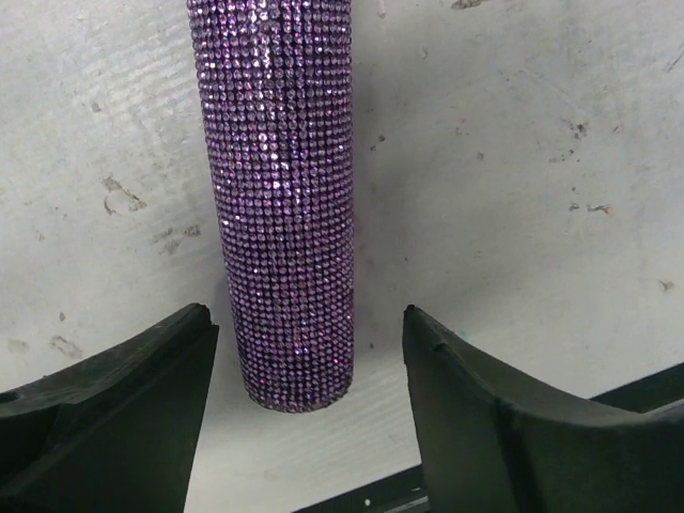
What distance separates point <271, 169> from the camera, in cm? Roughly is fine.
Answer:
approximately 10 centimeters
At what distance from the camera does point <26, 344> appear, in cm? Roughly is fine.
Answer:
approximately 16 centimeters
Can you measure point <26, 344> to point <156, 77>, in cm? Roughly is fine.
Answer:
approximately 11 centimeters
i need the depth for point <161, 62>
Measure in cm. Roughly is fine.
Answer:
approximately 13 centimeters
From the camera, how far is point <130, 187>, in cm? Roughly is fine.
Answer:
approximately 14 centimeters
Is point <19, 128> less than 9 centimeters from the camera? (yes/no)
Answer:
no
